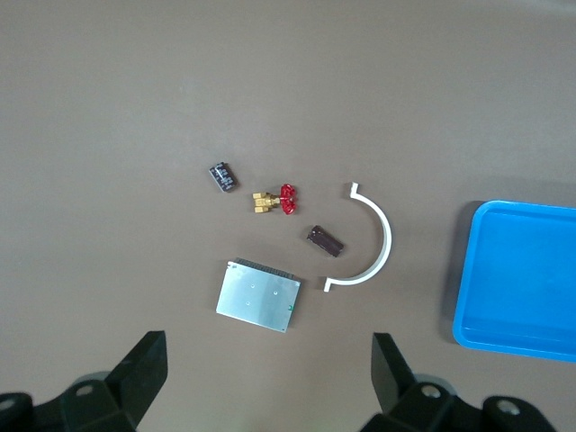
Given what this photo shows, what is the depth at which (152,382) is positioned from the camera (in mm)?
137

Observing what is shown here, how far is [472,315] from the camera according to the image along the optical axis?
62.7 centimetres

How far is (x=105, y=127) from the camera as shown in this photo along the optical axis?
626mm

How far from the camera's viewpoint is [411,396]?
0.103m

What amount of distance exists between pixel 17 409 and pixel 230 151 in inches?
21.73

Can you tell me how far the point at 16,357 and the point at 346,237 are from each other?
2.283ft

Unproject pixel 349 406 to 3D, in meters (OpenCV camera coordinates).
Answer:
(0.113, 0.359, 0.667)

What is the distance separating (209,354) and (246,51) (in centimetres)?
55.8

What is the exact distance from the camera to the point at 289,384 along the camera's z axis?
2.192 feet

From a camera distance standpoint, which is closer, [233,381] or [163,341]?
[163,341]

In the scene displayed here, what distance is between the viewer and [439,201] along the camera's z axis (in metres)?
0.608

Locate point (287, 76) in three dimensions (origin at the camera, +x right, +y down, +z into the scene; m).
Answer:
(-0.006, -0.247, 0.596)

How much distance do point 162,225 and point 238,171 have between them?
174 millimetres

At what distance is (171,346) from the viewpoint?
672 millimetres

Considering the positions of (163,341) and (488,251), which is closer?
(163,341)

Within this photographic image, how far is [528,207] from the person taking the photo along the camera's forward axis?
22.46 inches

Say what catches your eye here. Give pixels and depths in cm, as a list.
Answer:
- capacitor (326,241): 60.5 cm

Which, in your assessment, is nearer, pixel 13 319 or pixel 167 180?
pixel 167 180
